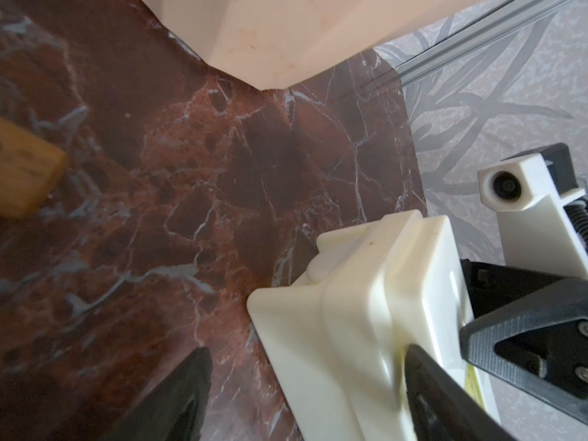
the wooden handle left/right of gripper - Left
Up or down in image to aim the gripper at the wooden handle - Up
